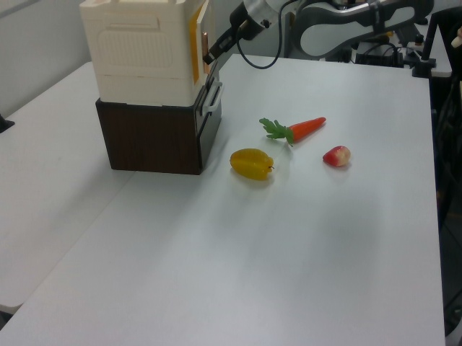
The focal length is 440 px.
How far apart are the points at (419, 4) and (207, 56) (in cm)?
47.7
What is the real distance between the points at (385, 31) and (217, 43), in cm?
35.2
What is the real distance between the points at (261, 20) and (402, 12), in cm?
27.9
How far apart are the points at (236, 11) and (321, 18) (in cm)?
21.7
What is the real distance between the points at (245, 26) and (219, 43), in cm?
7.0
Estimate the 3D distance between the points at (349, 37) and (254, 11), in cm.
20.9
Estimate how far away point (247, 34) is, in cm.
96.9
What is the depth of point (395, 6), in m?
0.795
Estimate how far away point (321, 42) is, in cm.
84.4
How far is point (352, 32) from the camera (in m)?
0.833
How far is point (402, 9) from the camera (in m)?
0.799
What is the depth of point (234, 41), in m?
1.004
